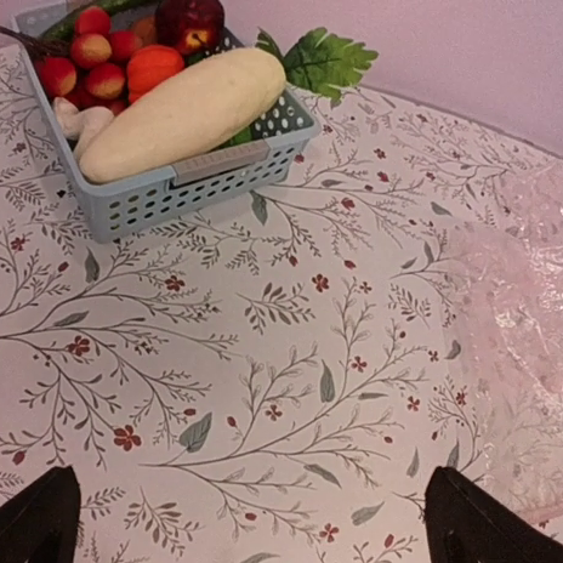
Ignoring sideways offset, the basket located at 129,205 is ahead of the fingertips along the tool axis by 23 cm.
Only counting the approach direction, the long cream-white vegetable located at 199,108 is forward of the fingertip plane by 24 cm.
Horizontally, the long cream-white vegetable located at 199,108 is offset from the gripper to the left.
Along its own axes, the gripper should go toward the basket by 9 cm to the left and 1 cm up.
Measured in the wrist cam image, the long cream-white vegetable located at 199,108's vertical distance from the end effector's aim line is 8 cm up.
